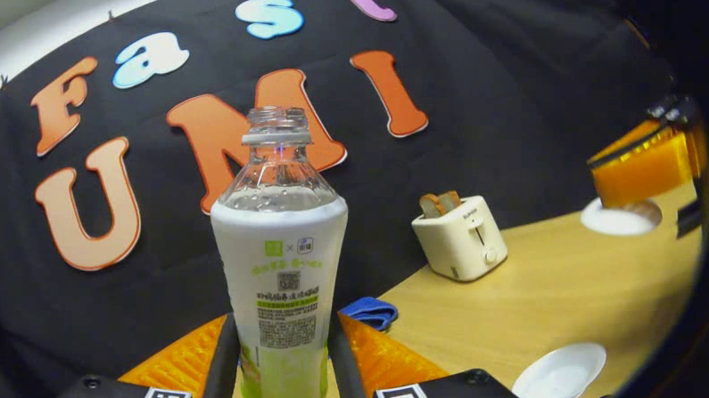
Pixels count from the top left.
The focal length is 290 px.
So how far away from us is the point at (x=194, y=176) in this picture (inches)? 19.8 in
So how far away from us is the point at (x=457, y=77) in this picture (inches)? 29.0 in
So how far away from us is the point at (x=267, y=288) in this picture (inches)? 3.8 in
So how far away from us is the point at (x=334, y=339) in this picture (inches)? 4.7 in
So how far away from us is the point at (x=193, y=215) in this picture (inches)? 19.2 in
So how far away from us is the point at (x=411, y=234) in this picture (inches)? 28.2 in
